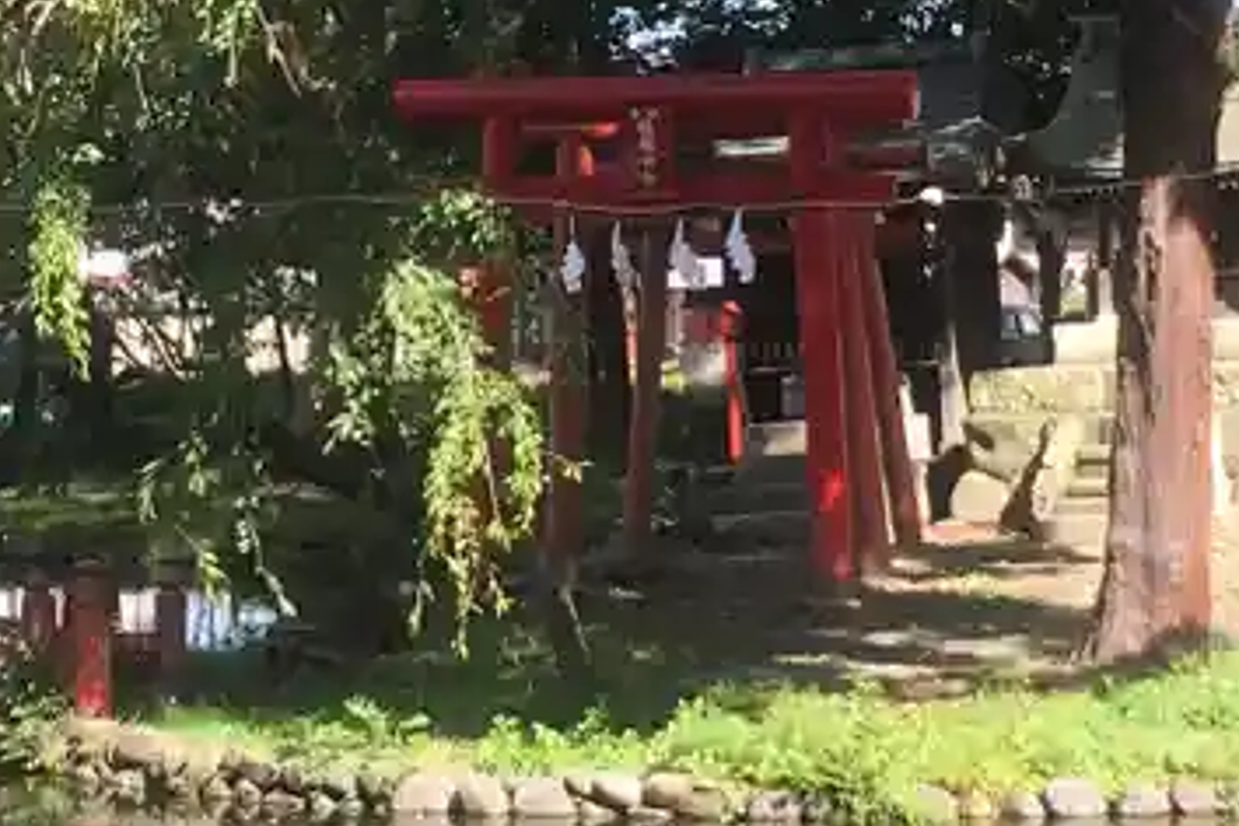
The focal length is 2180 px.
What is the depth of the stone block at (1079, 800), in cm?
1094.5
